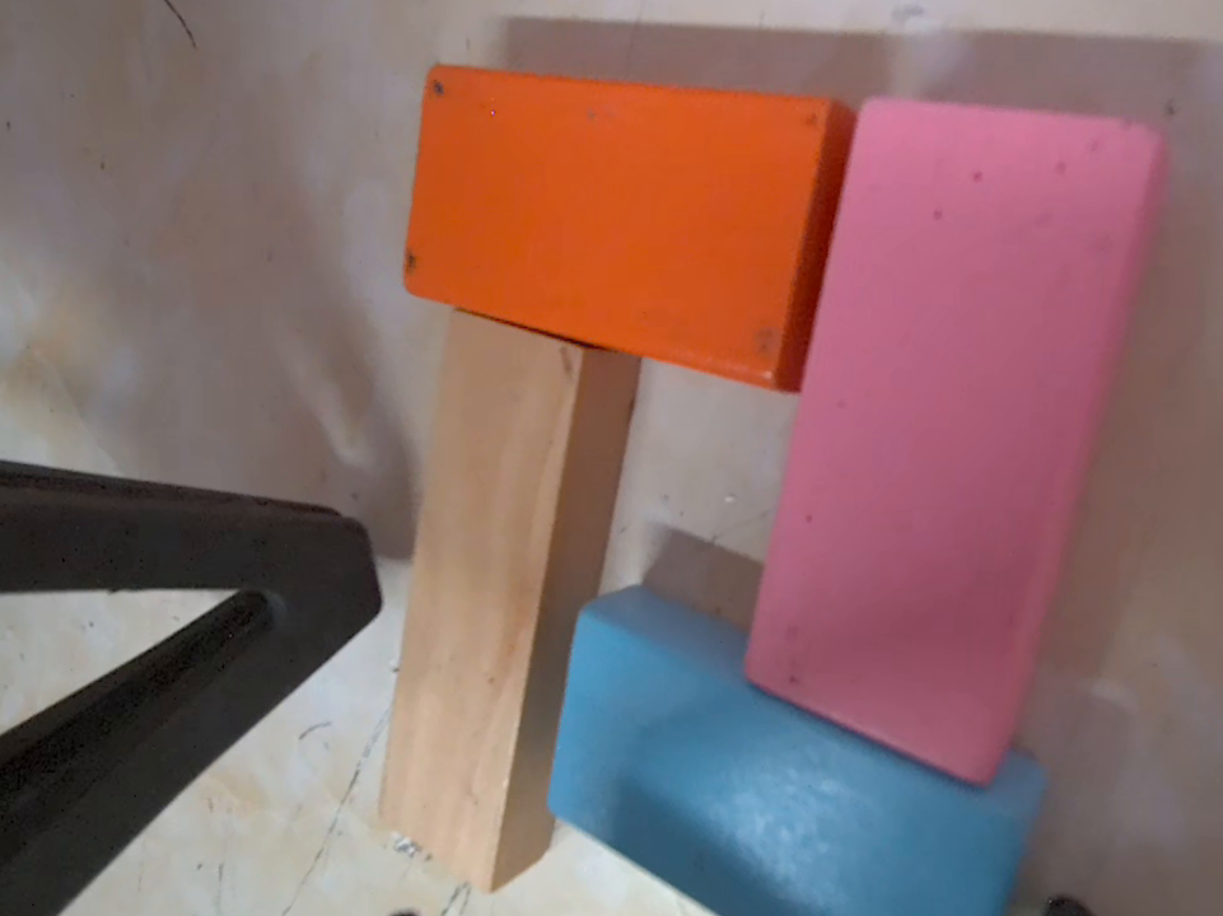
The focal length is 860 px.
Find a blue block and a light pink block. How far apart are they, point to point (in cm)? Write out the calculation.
Blue block: at (824, 841), depth ~ 9.5 cm
Light pink block: at (1002, 210), depth ~ 8.0 cm
Difference across the image ~ 6.3 cm
Depth difference = 9.5 - 8.0 = 1.5 cm
Distance = sqrt(difference across the image**2 + depth difference**2) = sqrt(6.3**2 + 1.5**2) = 6.5 cm
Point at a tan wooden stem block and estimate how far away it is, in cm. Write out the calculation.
Pixel: (535, 396)
Edge pixels: (447, 867), (546, 336)
Apparent span = sqrt((546 - 447)**2 + (867 - 336)**2) = 540 px
Real span ~ 7.4 cm
Distance from the camera = focal length * real span / apparent span = 860 * 7.4 / 540 = 11.8 cm
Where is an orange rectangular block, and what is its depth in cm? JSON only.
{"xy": [620, 216], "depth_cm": 10.1}
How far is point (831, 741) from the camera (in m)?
0.09
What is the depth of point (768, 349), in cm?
9.3
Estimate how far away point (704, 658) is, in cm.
10.3
